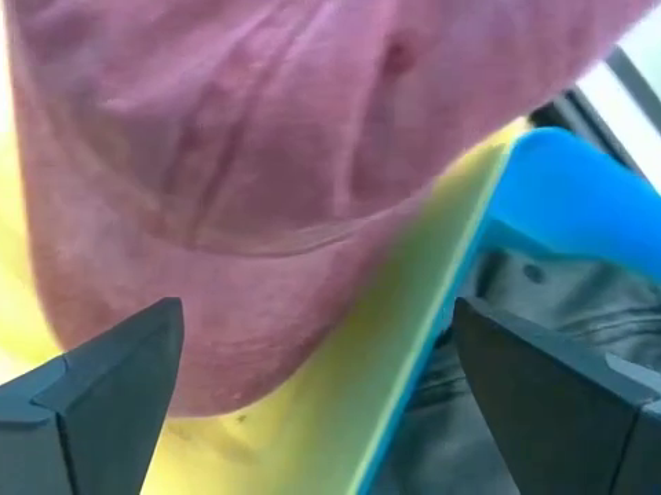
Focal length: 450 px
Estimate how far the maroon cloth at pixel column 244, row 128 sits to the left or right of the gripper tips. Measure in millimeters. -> 19 left
